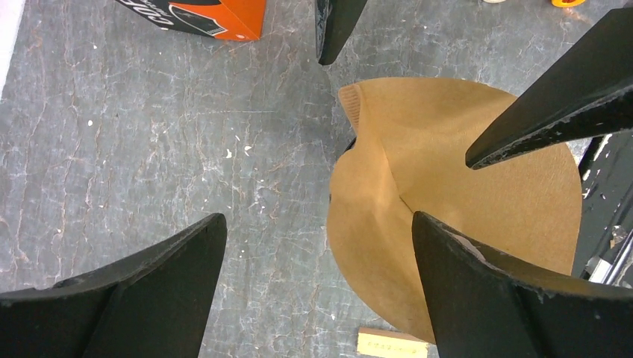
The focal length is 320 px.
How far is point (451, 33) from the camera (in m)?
0.332
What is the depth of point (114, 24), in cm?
40.7
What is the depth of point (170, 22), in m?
0.358
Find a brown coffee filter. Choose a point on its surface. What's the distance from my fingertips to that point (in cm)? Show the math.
Where the fingertips would meet: at (317, 220), depth ≈ 14.9 cm
Brown coffee filter: at (478, 202), depth ≈ 15.8 cm
Ahead = object depth − fingertip depth = 15.8 − 14.9 = 0.9 cm
Right of the fingertips ≈ 7.9 cm
Down from the fingertips ≈ -0.8 cm
Straight-line distance = √(ahead² + right² + down²) = √(0.9² + 7.9² + (-0.8)²) = 8.0 cm
